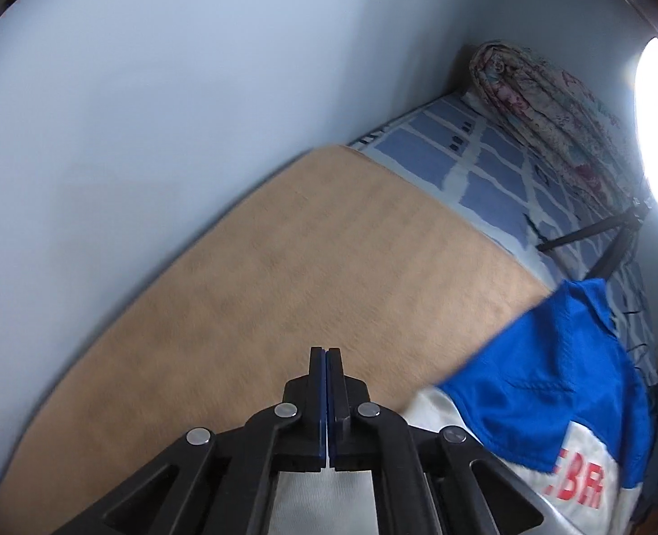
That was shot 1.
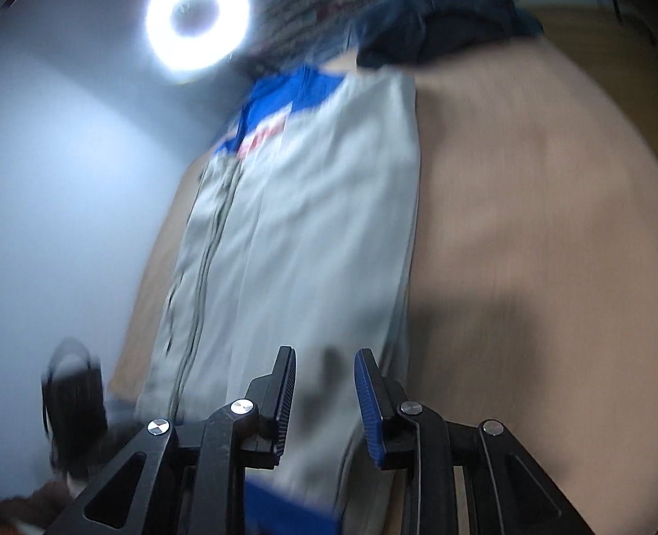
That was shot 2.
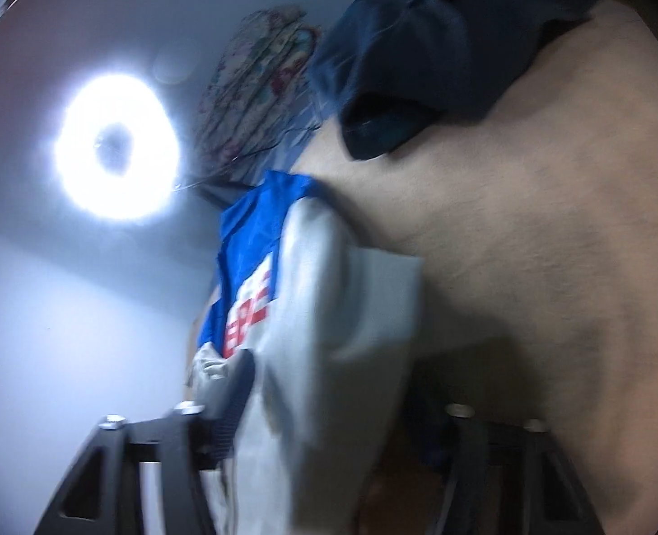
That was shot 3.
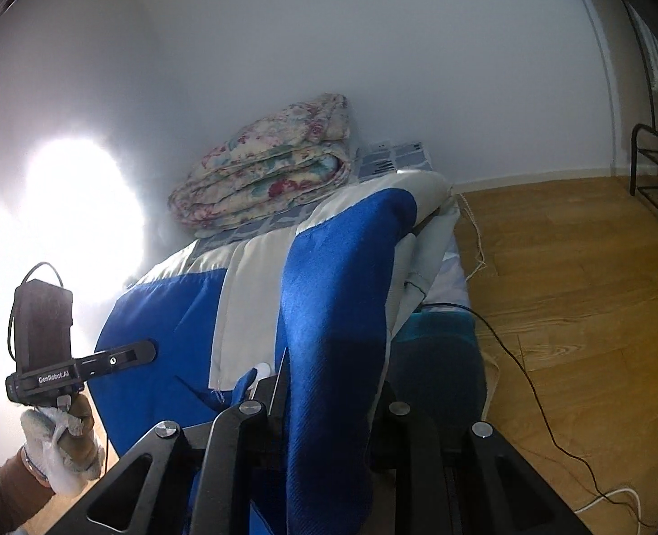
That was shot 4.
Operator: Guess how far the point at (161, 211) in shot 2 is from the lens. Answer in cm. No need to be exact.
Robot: approx. 79 centimeters
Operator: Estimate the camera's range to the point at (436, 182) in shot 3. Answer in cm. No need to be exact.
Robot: approx. 15 centimeters
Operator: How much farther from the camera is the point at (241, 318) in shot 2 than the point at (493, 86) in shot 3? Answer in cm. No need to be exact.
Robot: 14 centimeters
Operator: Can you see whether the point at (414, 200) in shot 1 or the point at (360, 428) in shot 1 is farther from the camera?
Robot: the point at (414, 200) in shot 1
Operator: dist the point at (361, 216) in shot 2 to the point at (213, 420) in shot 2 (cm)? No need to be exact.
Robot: approx. 19 centimeters
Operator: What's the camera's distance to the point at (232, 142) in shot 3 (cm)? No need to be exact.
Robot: approx. 91 centimeters
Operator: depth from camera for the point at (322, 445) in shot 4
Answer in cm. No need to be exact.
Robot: approx. 7 centimeters
